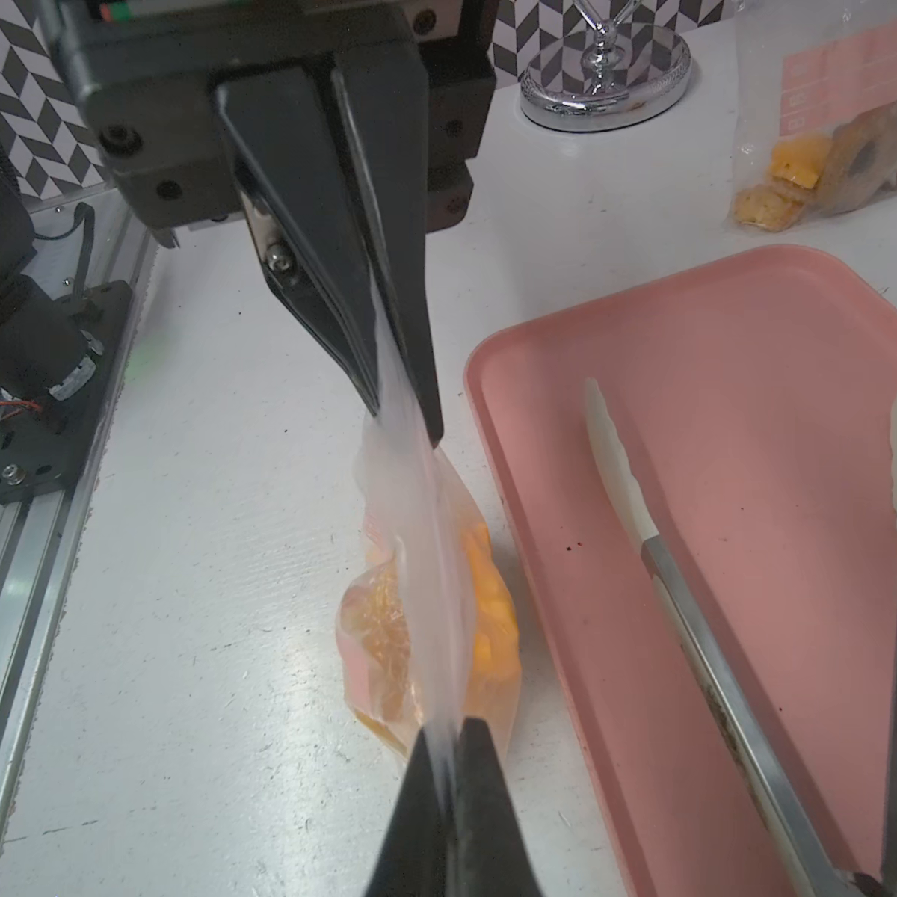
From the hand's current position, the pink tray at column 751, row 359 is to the right.
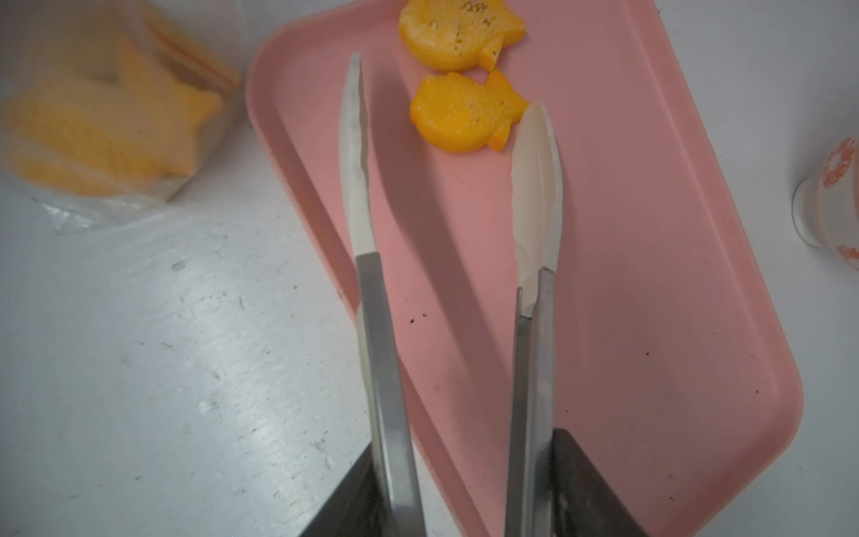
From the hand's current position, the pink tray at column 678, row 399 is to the right.
